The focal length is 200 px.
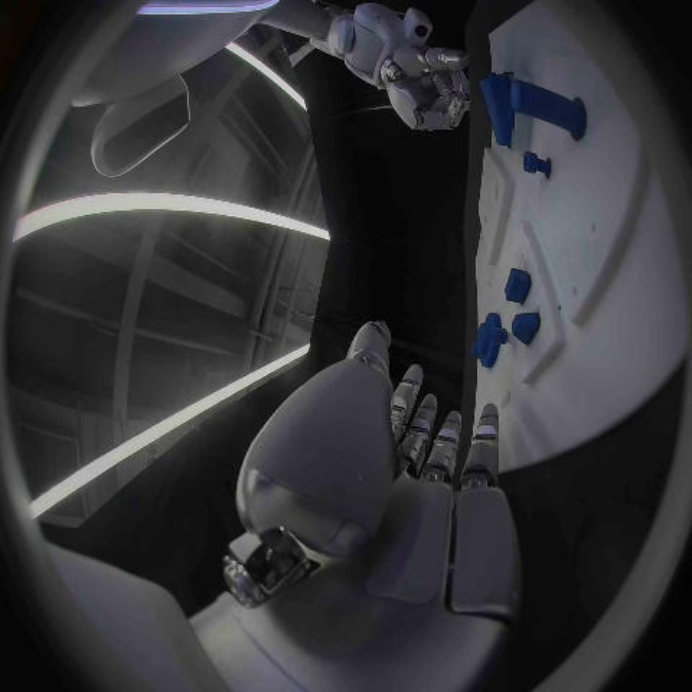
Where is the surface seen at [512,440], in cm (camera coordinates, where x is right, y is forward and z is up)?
(14.2, 12.8, -6.5)

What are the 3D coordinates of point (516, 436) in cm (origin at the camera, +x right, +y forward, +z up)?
(14.1, 12.2, -6.0)

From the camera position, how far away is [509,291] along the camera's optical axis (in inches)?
5.14

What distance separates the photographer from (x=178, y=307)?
156.3 centimetres

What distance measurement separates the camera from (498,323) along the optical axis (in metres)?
0.20

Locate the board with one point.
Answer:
(611, 332)

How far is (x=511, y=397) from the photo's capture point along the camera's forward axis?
14.7 centimetres

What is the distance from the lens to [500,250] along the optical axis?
20.5cm

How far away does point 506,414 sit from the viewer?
5.91 inches

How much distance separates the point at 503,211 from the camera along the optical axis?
174 mm

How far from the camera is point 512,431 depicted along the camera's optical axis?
132mm
